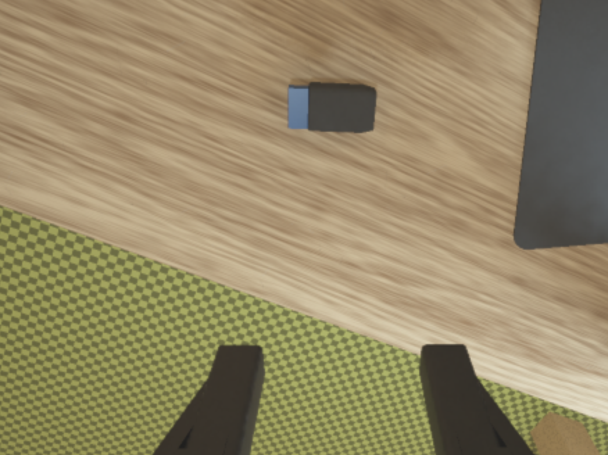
- viewer distance to the plug at <332, 107>: 26.4 cm
- viewer distance to pixel <139, 283>: 130.8 cm
- viewer distance to pixel <99, 221>: 31.4 cm
- viewer distance to pixel <17, 33>: 26.9 cm
- viewer distance to pixel <422, 151>: 29.0 cm
- viewer distance to pixel <199, 75>: 27.5 cm
